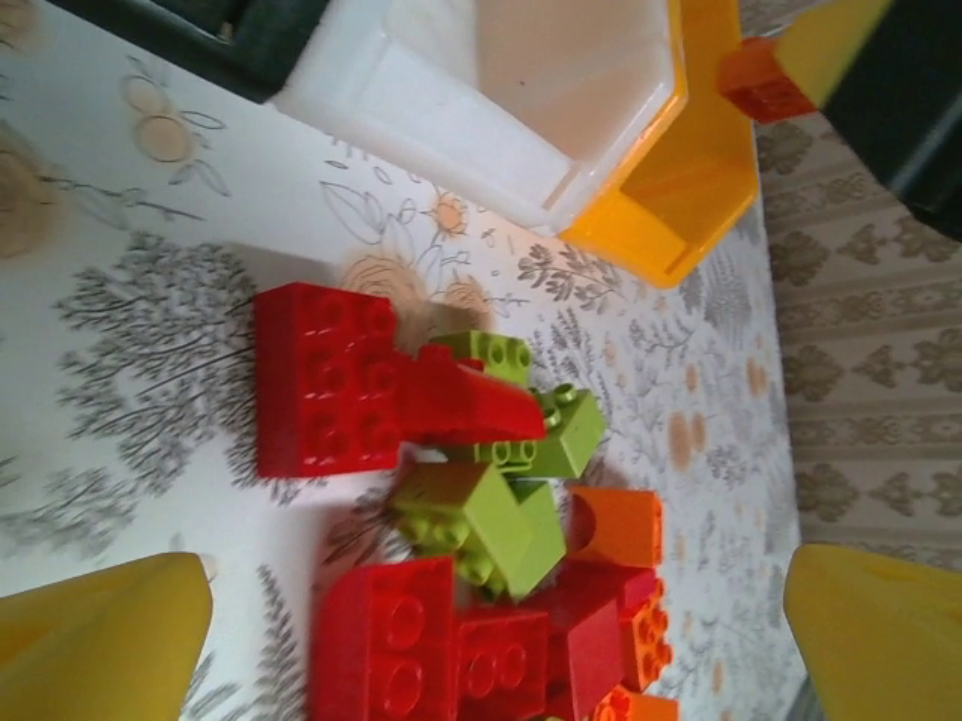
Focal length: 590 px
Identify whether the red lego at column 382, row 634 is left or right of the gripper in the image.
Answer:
left
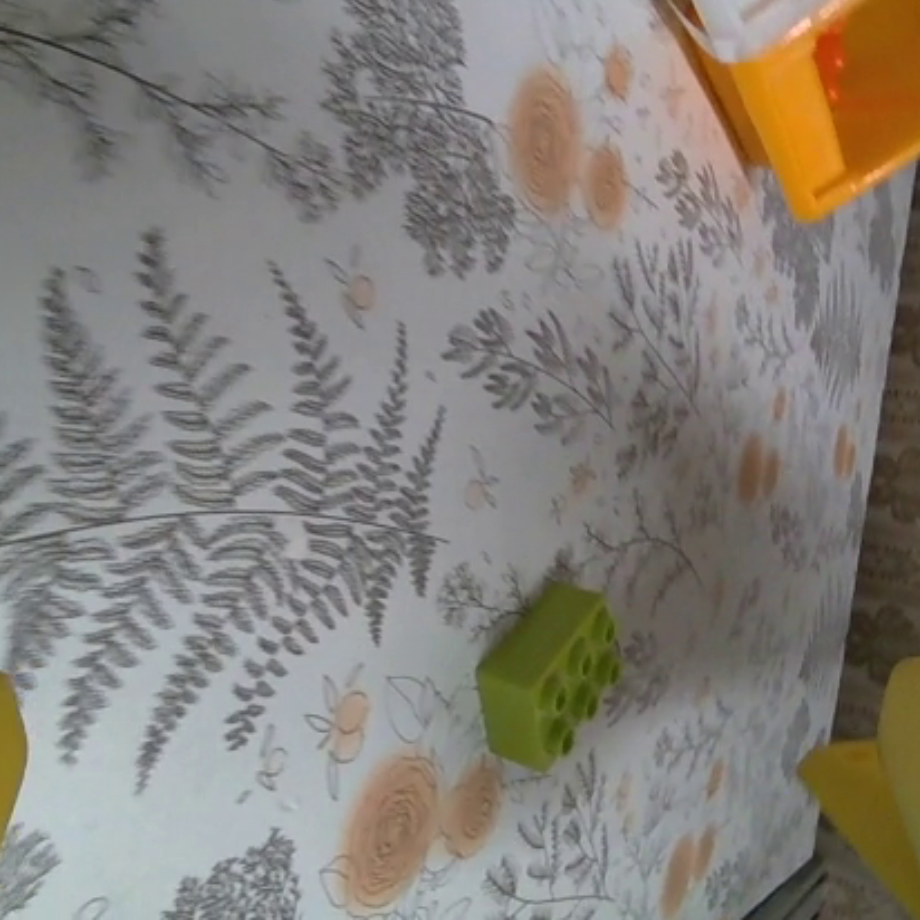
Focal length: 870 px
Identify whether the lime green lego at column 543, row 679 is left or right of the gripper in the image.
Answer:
right
